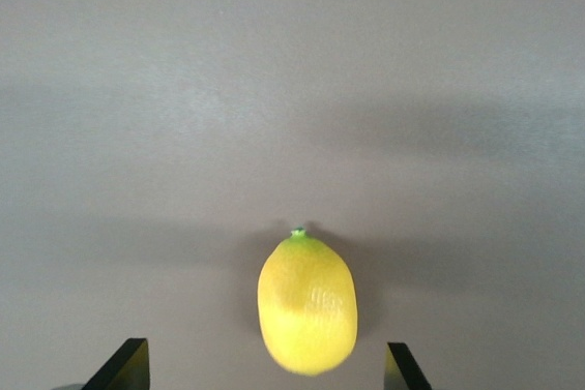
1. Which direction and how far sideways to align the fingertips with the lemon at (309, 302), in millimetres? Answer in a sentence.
With respect to the gripper tips, the lateral displacement of the lemon at (309, 302) is 19 millimetres right.
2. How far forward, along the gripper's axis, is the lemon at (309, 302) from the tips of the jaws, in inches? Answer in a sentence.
Along the tool axis, the lemon at (309, 302) sits beyond the tool tip by 2.6 inches.
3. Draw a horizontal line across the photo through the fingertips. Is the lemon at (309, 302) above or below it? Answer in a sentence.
The lemon at (309, 302) appears above the fingertips in the photo.
